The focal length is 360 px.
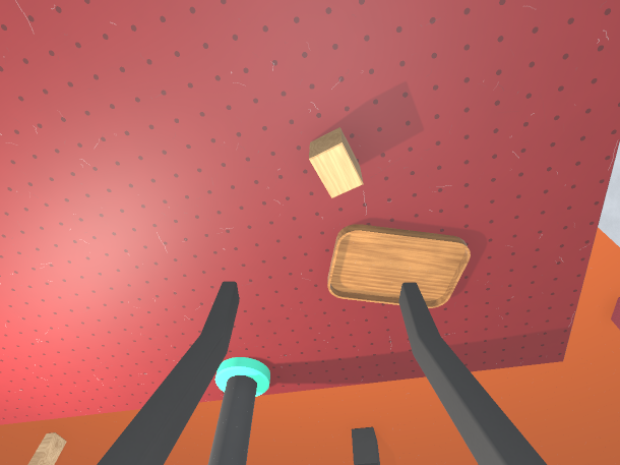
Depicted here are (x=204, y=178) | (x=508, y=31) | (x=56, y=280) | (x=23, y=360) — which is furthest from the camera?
(x=23, y=360)

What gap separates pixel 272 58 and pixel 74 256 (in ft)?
1.191

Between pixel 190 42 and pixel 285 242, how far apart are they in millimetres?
235

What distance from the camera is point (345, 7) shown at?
301mm

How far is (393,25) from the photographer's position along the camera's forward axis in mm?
308

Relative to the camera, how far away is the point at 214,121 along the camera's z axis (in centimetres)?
36.1

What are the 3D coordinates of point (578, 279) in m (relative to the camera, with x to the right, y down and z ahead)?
(0.350, 0.061, 0.472)

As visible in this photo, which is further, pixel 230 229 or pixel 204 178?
pixel 230 229

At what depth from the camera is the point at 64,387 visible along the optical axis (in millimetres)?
654

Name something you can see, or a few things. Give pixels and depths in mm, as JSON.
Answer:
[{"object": "tray", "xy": [394, 262], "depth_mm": 458}, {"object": "block", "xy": [335, 163], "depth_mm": 338}]

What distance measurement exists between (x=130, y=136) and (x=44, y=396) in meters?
0.593

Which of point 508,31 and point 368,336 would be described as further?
point 368,336

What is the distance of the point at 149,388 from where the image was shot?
2.130ft

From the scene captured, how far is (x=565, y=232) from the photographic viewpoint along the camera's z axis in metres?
0.429

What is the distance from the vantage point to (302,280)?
1.591 ft

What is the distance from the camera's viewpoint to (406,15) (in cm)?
30.3

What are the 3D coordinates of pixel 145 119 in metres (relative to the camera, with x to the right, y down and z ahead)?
(-0.165, -0.113, 0.361)

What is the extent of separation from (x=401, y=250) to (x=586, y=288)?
1573 millimetres
